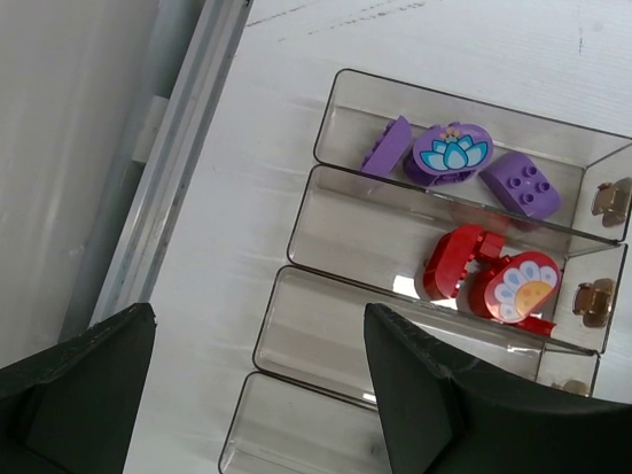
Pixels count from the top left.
Which way does the purple lego at [449, 154] need to move, left or right, to be horizontally centred in the photo?
A: left B: right
A
what side of the purple brick at [392, 142] is the gripper on, horizontally speaking, in this image?
A: right B: left
B
If the gripper were moved 0.3 m forward, would its fingertips stop short of the purple brick at [392, 142]?
A: No B: Yes
A
